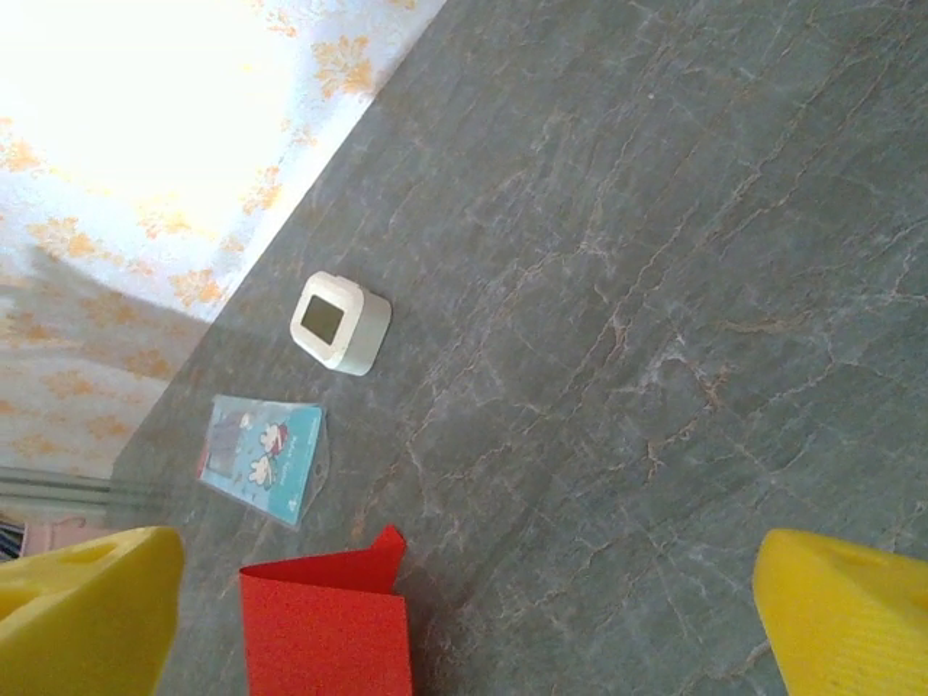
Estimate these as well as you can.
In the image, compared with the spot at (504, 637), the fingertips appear higher.
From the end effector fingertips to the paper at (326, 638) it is 184 millimetres.
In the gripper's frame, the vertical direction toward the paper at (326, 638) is down.
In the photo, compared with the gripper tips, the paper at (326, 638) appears lower.
